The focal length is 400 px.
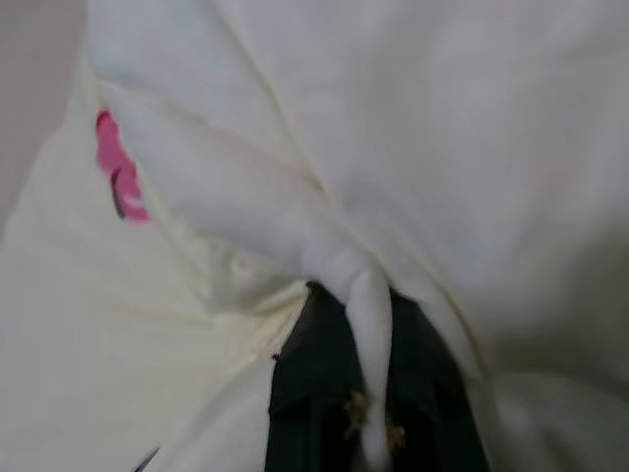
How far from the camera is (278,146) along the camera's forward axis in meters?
0.09

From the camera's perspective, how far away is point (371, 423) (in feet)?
0.21

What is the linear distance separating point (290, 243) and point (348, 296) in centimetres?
1.7

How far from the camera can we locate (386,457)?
0.211 ft

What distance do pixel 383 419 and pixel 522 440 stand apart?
0.03m

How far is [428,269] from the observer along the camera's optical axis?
8.3 centimetres

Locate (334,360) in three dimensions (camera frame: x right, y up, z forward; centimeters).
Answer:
(0.3, -2.2, 6.9)

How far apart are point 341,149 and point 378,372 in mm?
42

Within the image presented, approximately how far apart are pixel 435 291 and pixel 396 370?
20 mm

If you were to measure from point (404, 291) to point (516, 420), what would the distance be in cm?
3.3

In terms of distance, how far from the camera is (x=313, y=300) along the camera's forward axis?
2.75 inches

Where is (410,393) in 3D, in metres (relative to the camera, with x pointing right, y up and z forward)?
(0.015, -0.026, 0.063)

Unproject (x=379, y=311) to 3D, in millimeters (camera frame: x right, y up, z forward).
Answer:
(12, -14, 71)

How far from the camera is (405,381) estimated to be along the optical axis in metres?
0.06

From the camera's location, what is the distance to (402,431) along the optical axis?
0.06 m

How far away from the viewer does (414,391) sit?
6.3 centimetres

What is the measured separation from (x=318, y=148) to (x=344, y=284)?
0.03m

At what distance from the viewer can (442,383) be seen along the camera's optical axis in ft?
0.21
